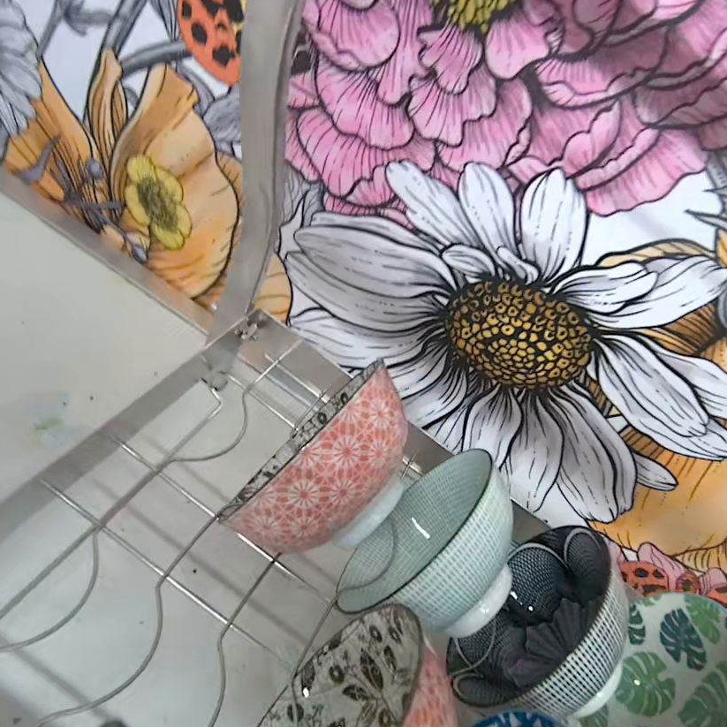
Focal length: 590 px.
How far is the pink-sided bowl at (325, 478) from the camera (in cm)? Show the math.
Real span ≈ 9.4 cm
Edge pixels: (268, 551), (400, 401)
Span in pixels = √((400 − 268)² + (551 − 401)²) = 200 px
Depth = focal length × real span / span in pixels = 590 × 9.4 / 200 = 27.7 cm
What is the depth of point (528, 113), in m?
0.347
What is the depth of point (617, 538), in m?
0.493
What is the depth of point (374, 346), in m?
0.464
